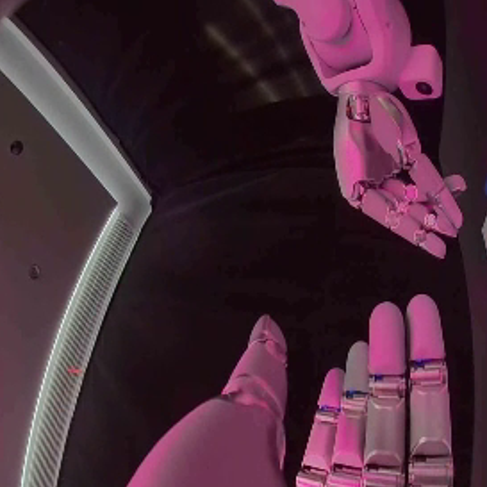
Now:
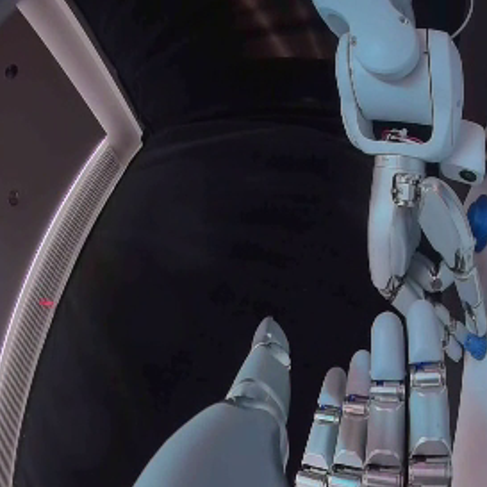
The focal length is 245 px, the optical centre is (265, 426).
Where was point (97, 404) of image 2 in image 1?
[131, 470]
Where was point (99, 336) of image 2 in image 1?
[128, 402]
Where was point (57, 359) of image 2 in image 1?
[88, 425]
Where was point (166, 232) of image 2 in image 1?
[186, 293]
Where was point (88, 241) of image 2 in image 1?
[109, 306]
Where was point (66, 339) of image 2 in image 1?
[96, 405]
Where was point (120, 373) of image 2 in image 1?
[152, 439]
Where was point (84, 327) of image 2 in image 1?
[113, 393]
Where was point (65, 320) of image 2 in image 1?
[92, 385]
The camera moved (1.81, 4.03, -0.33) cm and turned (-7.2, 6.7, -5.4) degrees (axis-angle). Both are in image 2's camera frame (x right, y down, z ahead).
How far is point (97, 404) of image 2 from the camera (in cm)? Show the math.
Match in image 1: (131, 470)
Lens distortion: too large to triangulate
Depth by eye ~ 68.7 cm
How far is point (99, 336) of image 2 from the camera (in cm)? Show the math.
Match in image 1: (128, 402)
Lens distortion: too large to triangulate
Depth by eye ~ 73.9 cm
